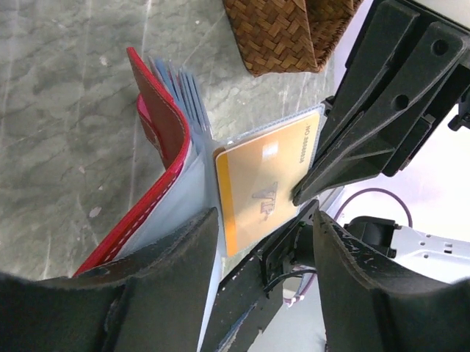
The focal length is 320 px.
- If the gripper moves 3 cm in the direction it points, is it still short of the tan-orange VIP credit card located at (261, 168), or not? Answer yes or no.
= No
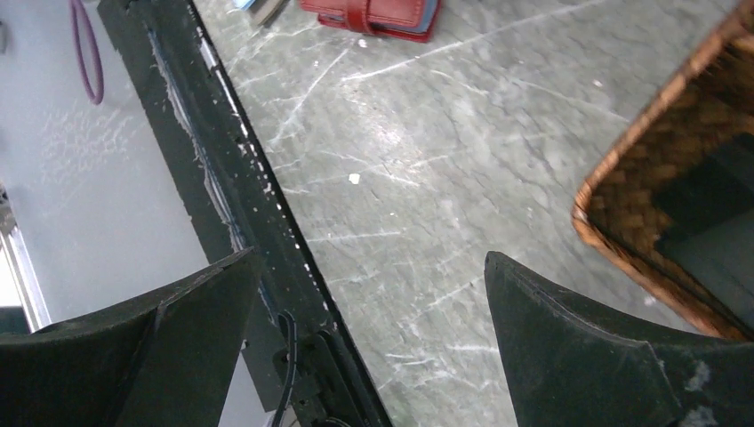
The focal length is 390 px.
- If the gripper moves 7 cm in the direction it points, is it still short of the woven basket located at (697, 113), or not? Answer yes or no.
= Yes
